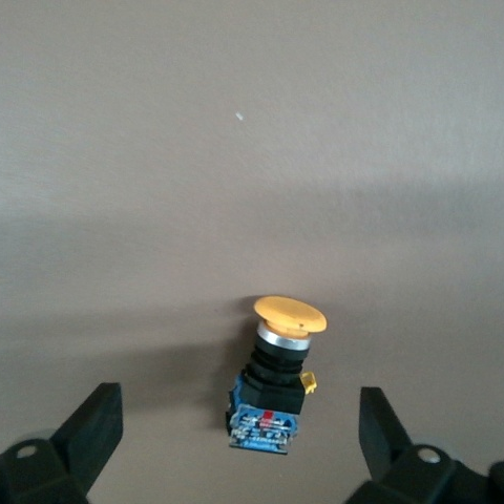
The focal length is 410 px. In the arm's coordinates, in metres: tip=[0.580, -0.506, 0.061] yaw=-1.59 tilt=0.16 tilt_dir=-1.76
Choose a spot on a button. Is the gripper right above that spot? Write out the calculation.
Button: pixel (276, 375)
Spot straight below the gripper: (230, 352)
Gap right in the image ≈ 0.022 m
Gap up in the image ≈ -0.005 m
Image right, in the arm's axes = (cos(yaw), sin(yaw)) = (cos(-1.59), sin(-1.59)) = (-0.019, -1.000)
Image up, in the arm's axes = (-sin(yaw), cos(yaw)) = (1.000, -0.019)
Move = gap right × image right + gap up × image up = 0.022 × (-0.019, -1.000) + (-0.005) × (1.000, -0.019) = (-0.005, -0.022) m
New position = tip + move = (0.580, -0.506) + (-0.005, -0.022) = (0.575, -0.528) m
Distance to move = √((-0.005)² + (-0.022)²) = 0.023 m
Lined up (within 0.02 m)? 0.023 ≥ 0.02, so no
